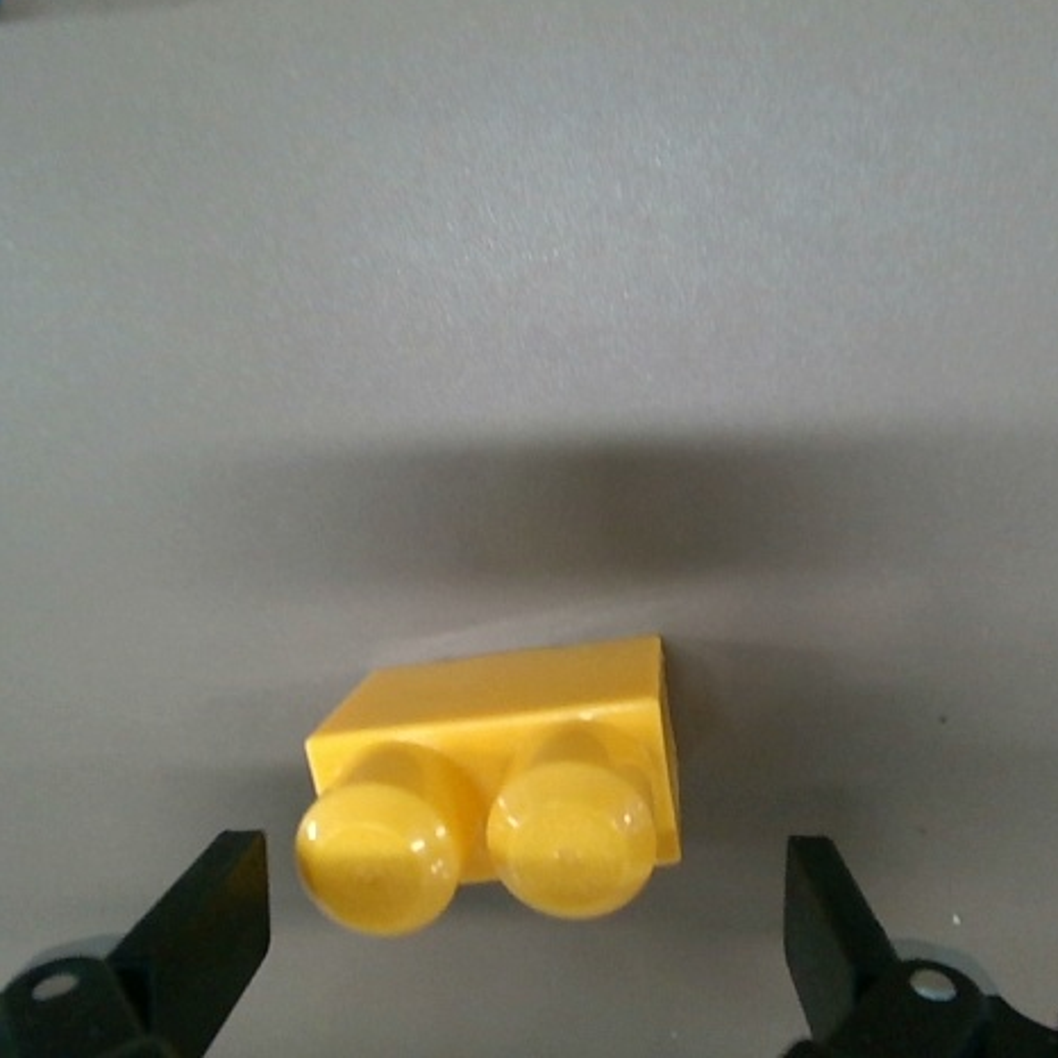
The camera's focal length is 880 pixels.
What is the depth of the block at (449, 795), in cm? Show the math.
True span ≈ 6.5 cm
Endpoints: (308, 811), (675, 771)
Apparent span = √((675 - 308)² + (811 - 771)²) = 369 px
Distance from the camera = focal length × true span / apparent span = 880 × 6.5 / 369 = 15.5 cm
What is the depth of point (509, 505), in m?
0.182
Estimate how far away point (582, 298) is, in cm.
17.3
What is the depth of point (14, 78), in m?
0.172
